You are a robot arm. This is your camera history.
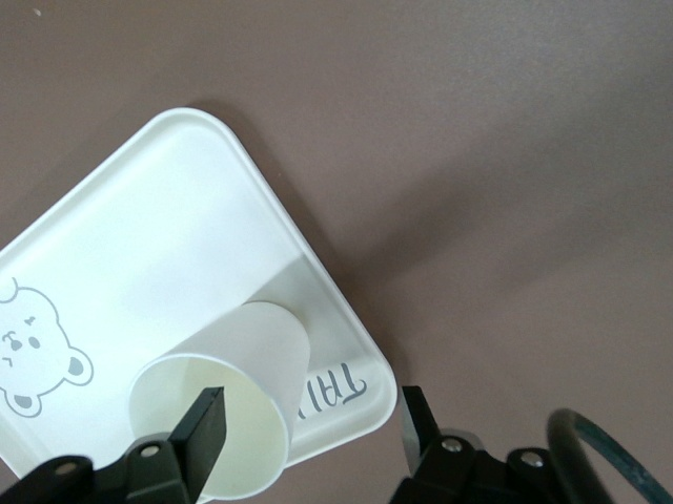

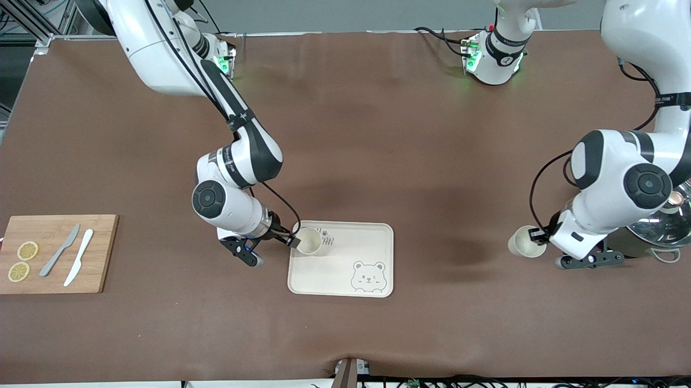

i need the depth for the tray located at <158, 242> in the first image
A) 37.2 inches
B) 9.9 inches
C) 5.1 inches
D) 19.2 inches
B
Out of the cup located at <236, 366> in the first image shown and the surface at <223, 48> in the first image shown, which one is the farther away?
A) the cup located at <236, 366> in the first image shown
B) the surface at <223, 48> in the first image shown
B
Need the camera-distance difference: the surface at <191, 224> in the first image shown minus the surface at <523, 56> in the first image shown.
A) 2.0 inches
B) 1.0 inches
A
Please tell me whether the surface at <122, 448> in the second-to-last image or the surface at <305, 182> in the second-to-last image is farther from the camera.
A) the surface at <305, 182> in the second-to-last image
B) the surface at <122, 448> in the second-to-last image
B
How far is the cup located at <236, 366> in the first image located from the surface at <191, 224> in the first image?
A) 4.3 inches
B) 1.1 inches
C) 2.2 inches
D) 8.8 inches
A
